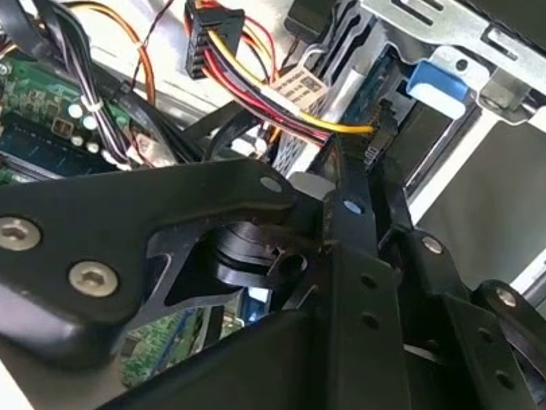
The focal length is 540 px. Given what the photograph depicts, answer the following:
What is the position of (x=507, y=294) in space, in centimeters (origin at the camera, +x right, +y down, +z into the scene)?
(5.2, 2.0, 11.5)

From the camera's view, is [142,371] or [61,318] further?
[142,371]

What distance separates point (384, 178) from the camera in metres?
0.148

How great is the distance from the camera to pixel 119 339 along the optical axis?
0.072m

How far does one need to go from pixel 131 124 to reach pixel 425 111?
16.3 centimetres

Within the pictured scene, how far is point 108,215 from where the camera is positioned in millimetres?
85

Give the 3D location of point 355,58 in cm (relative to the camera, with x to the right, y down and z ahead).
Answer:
(2.6, -4.5, 16.5)

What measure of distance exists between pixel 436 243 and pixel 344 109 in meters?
0.055

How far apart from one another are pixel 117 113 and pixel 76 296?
210mm

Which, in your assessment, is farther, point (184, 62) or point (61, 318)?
point (184, 62)

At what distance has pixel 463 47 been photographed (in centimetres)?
13.6

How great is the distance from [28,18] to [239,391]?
0.164 meters

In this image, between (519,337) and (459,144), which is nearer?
(519,337)

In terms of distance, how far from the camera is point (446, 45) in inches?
5.05

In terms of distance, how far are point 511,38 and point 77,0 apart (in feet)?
0.762

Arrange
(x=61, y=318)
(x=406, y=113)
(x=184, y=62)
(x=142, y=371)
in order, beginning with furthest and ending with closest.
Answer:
(x=142, y=371) → (x=184, y=62) → (x=406, y=113) → (x=61, y=318)

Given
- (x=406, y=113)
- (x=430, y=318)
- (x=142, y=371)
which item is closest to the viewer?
(x=430, y=318)

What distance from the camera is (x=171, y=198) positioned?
0.095 metres

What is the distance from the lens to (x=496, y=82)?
0.150m

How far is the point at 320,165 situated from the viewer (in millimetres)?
160

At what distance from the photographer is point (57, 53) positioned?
0.231m

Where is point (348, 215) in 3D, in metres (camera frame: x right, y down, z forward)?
(0.017, 0.002, 0.118)
